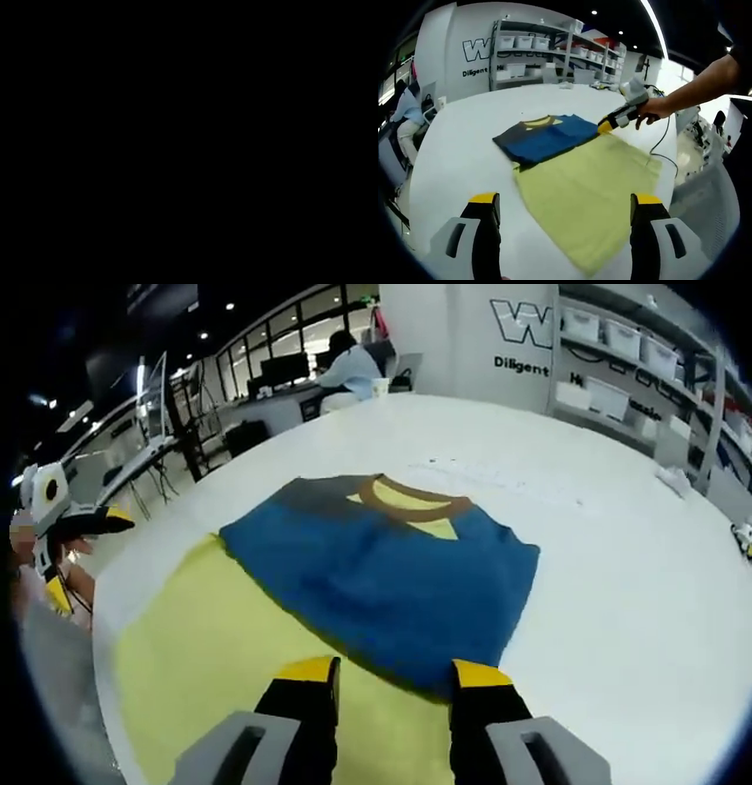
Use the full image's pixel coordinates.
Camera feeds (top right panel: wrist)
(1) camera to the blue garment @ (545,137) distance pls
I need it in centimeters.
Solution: 35 centimeters
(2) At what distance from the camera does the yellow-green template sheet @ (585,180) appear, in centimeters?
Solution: 25 centimeters
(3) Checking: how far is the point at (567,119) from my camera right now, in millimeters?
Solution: 478 millimeters
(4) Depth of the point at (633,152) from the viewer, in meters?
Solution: 0.35 meters
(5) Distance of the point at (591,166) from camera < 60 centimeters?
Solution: yes
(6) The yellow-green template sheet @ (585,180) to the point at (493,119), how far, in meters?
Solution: 0.40 meters
